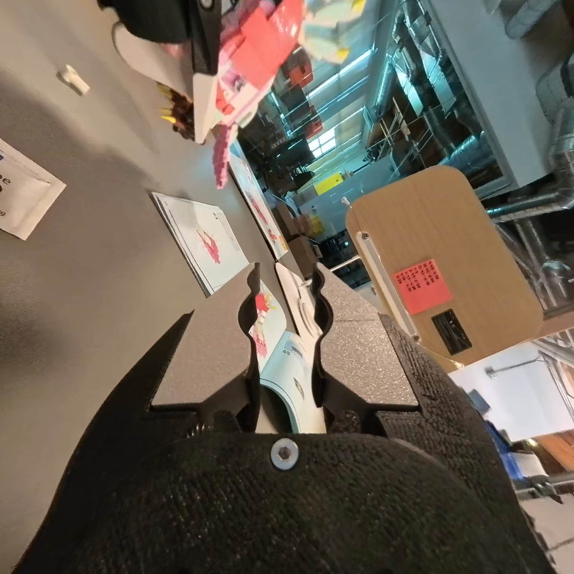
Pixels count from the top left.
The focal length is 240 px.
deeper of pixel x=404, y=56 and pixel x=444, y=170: pixel x=404, y=56
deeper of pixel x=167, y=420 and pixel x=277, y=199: pixel x=277, y=199
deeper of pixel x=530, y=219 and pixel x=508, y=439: pixel x=530, y=219
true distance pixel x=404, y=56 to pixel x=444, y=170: 4.5 m
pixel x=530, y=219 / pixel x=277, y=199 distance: 3.3 m
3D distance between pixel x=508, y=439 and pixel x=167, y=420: 2.6 m
